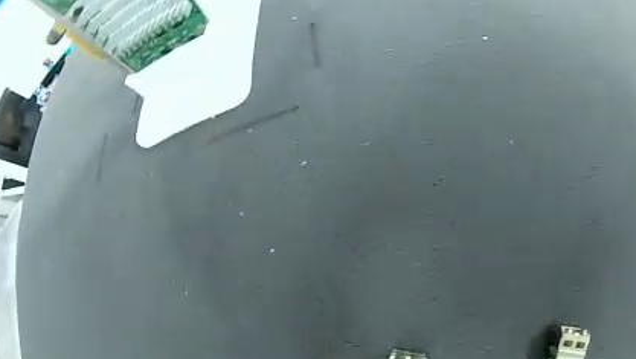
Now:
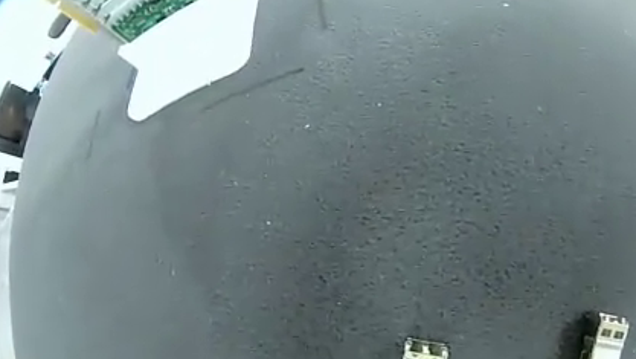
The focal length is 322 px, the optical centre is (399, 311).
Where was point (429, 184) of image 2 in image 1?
[411, 214]
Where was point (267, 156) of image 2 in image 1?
[269, 188]
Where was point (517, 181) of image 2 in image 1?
[489, 209]
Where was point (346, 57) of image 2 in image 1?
[338, 94]
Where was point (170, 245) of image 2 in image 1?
[180, 265]
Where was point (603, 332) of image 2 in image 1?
[564, 342]
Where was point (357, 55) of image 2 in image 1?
[348, 93]
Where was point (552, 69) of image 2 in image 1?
[526, 100]
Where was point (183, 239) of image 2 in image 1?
[193, 260]
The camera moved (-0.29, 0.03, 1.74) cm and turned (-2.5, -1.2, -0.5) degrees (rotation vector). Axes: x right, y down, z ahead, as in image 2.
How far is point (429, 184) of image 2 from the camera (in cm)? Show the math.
Same point in image 1: (411, 214)
Lens distortion: too large to triangulate
Depth ≈ 10.8 cm
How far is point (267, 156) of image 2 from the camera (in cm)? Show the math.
Same point in image 1: (269, 188)
Lens distortion: too large to triangulate
Depth ≈ 11.0 cm
